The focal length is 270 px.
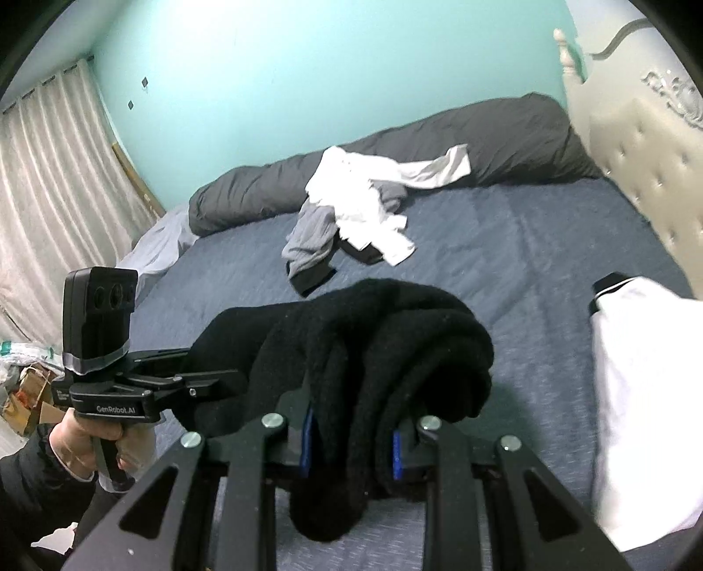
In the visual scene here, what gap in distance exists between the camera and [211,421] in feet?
0.461

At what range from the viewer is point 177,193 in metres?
1.620

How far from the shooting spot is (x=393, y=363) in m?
0.091

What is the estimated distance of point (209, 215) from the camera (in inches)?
46.68

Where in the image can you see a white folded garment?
(637, 395)

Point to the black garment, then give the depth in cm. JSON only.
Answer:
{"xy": [374, 352], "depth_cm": 9.6}

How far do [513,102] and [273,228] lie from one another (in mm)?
1032

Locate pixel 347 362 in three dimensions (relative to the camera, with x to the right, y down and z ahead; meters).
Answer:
(-0.001, 0.022, 0.097)

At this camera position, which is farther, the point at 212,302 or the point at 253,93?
the point at 253,93

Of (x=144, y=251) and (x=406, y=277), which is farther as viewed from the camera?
(x=144, y=251)

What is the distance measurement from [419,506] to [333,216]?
0.737 m

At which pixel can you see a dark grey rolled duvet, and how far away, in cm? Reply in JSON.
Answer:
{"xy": [440, 145], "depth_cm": 75.2}

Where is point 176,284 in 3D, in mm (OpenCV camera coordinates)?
(-778, -72, 1034)

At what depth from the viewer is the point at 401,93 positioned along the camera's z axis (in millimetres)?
842

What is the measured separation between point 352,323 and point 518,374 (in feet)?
1.215

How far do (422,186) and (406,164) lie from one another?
3.75 inches

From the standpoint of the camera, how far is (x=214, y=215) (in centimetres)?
118.0

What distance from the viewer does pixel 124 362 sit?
0.167m

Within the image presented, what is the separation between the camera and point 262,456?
0.066 meters

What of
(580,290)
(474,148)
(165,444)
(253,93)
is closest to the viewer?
(580,290)
